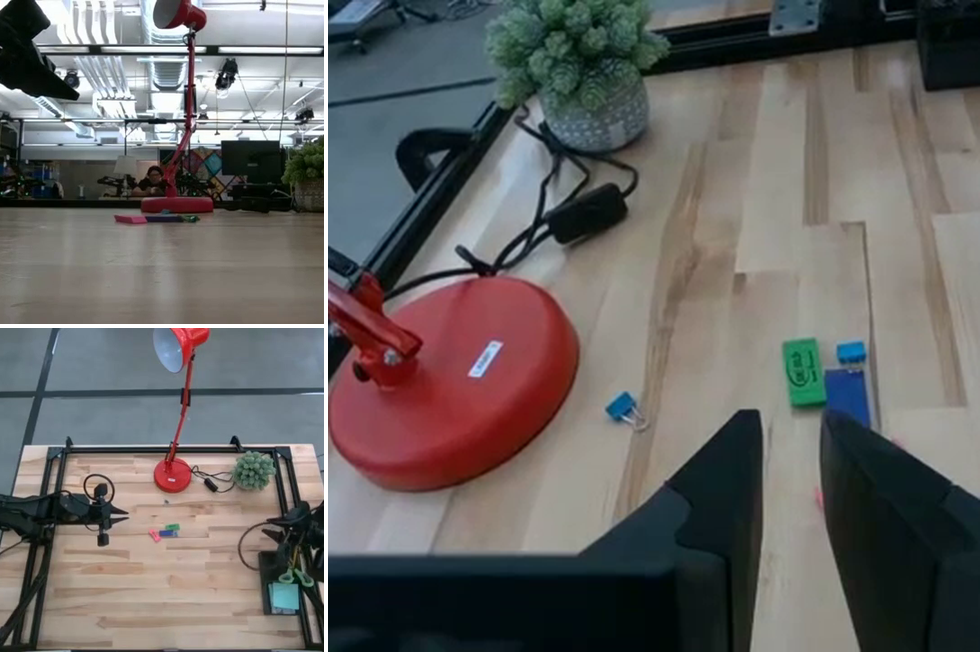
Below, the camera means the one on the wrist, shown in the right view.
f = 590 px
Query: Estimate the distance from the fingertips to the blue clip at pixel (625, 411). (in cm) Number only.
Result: 22.8
